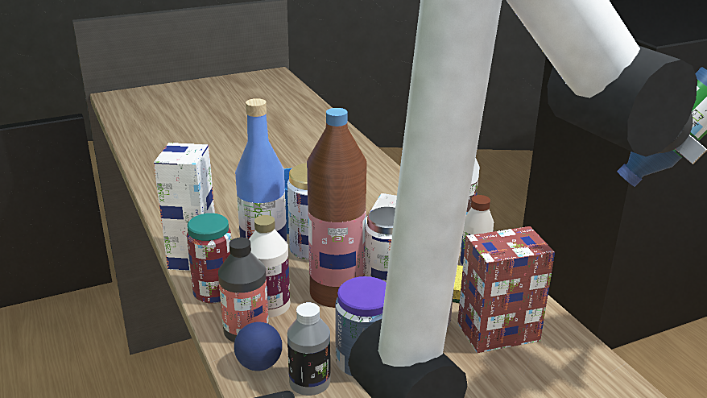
Please report the distance between the lens and the spot at <618, 330>. (Unit: centimeters) Answer in JSON. -> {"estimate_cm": 240.4}
Work out how far the bottle at <308, 351> is from the camera's viewpoint. (Unit: centimeters) Answer in JSON. -> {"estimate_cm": 98.0}
Between the box at <504, 288> and the spot at <370, 196>, what's closest to the camera? Answer in JSON. -> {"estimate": "box at <504, 288>"}
How far off is the spot at <313, 391> from whoever took this picture, in centimeters? Answer in JSON. -> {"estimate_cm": 101.4}
Who is nearer to the camera, the spot at <560, 298> or the spot at <277, 351>? Answer in JSON. -> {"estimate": "spot at <277, 351>"}
Please report the distance between the lens and the spot at <346, 250>. (Unit: centimeters) Answer in JSON. -> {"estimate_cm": 113.9}
